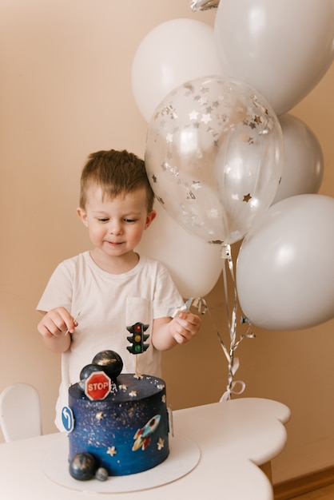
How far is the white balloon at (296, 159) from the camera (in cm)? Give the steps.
Edge pixels: (287, 114), (281, 200)
Physical size ≈ 18.6 cm
Size in the image = √((287 − 281)² + (200 − 114)²) = 86 px
Focal length ≈ 560 px
Distance = focal length × physical size ÷ size in the image = 560 × 18.6 ÷ 86 = 121.1 cm
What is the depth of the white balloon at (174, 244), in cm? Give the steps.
Edge pixels: (144, 230), (216, 283)
Physical size ≈ 20.2 cm
Size in the image = √((216 − 144)² + (283 − 230)²) = 89 px
Distance = focal length × physical size ÷ size in the image = 560 × 20.2 ÷ 89 = 127.1 cm
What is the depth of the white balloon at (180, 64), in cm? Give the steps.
Edge pixels: (132, 88), (213, 32)
Physical size ≈ 20.9 cm
Size in the image = √((213 − 132)² + (88 − 32)²) = 98 px
Distance = focal length × physical size ÷ size in the image = 560 × 20.9 ÷ 98 = 119.4 cm
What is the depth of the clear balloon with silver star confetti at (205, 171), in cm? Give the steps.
Edge pixels: (214, 76), (214, 243)
Physical size ≈ 30.0 cm
Size in the image = 243 − 76 = 167 px
Distance = focal length × physical size ÷ size in the image = 560 × 30.0 ÷ 167 = 100.6 cm
